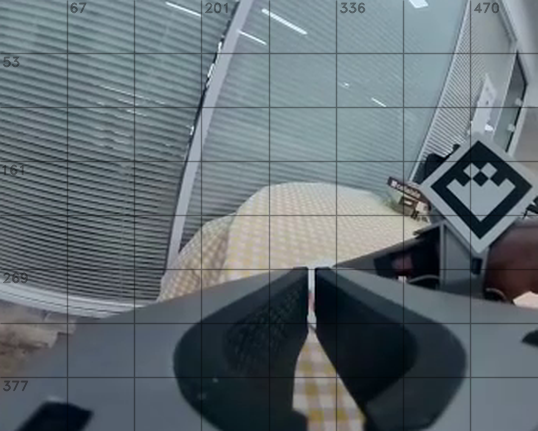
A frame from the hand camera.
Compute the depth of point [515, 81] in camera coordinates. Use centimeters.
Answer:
143.7cm.
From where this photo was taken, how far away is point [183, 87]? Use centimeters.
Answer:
57.9cm.
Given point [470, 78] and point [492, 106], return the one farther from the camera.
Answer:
Point [492, 106].
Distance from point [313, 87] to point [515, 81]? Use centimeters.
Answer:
279.4cm.
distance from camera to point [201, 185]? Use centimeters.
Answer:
75.6cm.
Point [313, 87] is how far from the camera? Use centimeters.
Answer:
70.7cm.
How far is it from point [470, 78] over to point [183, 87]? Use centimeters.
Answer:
164.2cm.
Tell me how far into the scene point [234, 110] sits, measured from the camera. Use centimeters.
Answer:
66.4cm.
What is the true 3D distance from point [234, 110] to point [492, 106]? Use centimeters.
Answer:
199.4cm.
